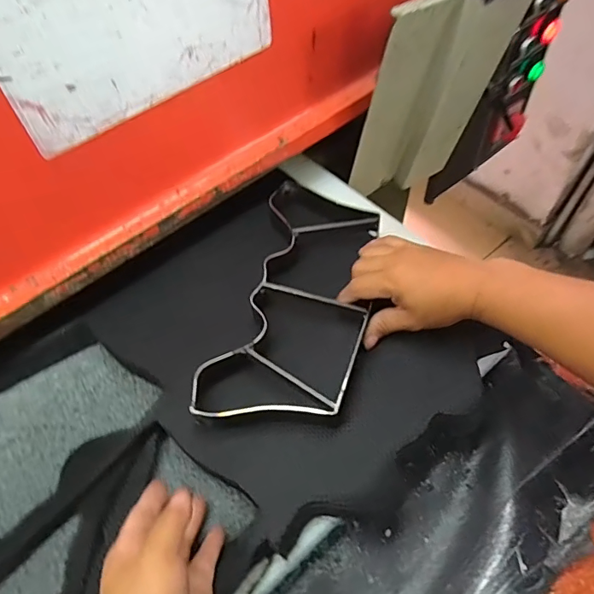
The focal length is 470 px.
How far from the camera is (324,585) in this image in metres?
0.41

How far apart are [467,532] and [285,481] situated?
170 millimetres

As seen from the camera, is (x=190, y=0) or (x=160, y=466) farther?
(x=160, y=466)

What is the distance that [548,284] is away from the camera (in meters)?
0.37

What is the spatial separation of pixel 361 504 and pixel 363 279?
0.633 feet

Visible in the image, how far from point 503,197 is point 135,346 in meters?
1.67

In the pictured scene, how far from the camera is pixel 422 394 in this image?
43.4 centimetres

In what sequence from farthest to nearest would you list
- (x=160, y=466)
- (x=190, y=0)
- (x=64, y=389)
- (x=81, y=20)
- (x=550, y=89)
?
(x=550, y=89), (x=64, y=389), (x=160, y=466), (x=190, y=0), (x=81, y=20)

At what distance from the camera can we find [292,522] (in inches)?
14.92

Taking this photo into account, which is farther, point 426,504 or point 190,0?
point 426,504

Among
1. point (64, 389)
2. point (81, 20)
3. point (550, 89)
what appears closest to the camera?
point (81, 20)

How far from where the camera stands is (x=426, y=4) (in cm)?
46.6

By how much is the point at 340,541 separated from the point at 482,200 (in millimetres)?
1696

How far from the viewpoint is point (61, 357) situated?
1.647ft

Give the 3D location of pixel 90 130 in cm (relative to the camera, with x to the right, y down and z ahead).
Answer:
(-17.5, -14.2, 40.3)

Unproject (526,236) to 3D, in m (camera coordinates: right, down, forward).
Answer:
(0.891, -0.234, 1.845)

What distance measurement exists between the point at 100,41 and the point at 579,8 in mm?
1322

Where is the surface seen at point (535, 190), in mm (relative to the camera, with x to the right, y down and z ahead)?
(849, -378, 1688)

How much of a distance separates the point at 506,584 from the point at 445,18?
21.02 inches

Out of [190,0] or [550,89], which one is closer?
[190,0]

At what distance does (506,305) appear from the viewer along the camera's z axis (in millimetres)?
388

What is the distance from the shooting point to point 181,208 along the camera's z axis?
0.50 m

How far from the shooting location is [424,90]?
57.8cm
